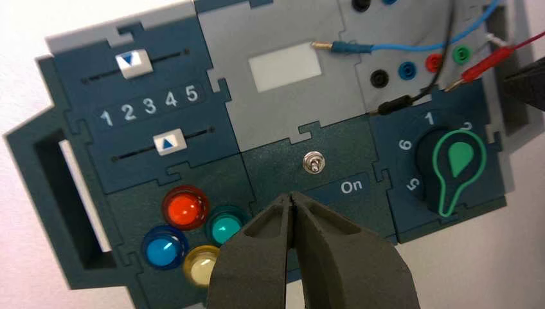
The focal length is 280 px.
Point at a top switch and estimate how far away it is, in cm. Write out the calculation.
Position in the image: (133, 60)
Opposite edges: (119, 68), (148, 58)
Span in the image = sqrt((148 - 119)**2 + (68 - 58)**2) = 31 px
Real span ~ 1.9 cm
Distance from the camera = focal length * real span / span in the image = 280 * 1.9 / 31 = 17.2 cm
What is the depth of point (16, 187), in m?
0.194
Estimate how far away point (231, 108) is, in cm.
19.8
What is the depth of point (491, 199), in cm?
22.8
